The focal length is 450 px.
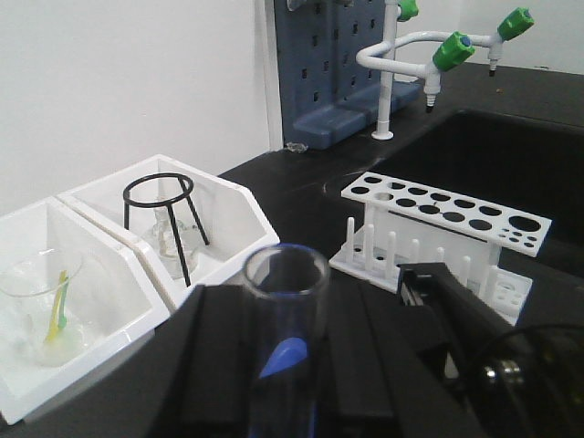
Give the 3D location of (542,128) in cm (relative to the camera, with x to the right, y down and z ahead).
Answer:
(53.7, -15.0, 94.7)

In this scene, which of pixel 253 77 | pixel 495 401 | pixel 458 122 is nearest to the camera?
pixel 495 401

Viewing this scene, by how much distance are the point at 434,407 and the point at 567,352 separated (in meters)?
0.16

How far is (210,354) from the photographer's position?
9.1 centimetres

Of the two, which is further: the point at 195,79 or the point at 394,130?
the point at 394,130

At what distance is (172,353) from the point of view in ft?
0.27

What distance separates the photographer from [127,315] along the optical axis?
469 millimetres

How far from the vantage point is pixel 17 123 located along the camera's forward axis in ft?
1.86

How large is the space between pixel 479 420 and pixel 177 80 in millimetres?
642

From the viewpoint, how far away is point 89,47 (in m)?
0.60

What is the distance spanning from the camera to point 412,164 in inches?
37.71

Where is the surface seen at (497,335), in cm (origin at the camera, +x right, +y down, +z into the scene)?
(10.6, 6.8, 22.7)

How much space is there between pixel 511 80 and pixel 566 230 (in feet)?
1.54

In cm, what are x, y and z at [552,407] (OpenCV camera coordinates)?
(11.1, 8.6, 18.8)

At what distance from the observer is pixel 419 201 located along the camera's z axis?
0.54m

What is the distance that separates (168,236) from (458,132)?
0.78 metres

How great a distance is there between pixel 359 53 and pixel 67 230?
554 mm

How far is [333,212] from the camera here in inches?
27.84

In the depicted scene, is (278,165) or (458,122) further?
(458,122)

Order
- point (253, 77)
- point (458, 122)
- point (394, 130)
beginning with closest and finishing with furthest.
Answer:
point (253, 77) < point (394, 130) < point (458, 122)

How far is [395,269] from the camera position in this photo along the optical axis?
552 millimetres

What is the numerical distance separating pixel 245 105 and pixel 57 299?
508 mm
